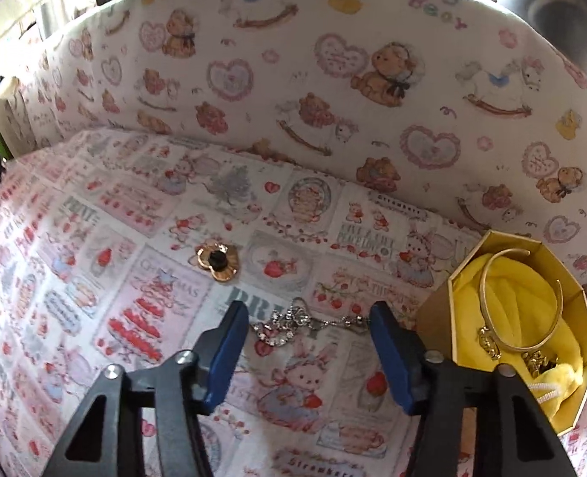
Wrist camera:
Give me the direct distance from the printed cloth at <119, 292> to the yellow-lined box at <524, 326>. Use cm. My estimate is 24.1 centimeters.
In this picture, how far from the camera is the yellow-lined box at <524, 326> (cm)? Looks like 10.2 centimeters.
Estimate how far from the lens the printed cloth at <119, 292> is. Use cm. The camera is 12.7 centimeters from the printed cloth at <119, 292>.
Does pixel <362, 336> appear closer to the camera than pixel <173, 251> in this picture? Yes.
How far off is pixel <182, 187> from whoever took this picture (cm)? It's about 17.0 centimeters away.
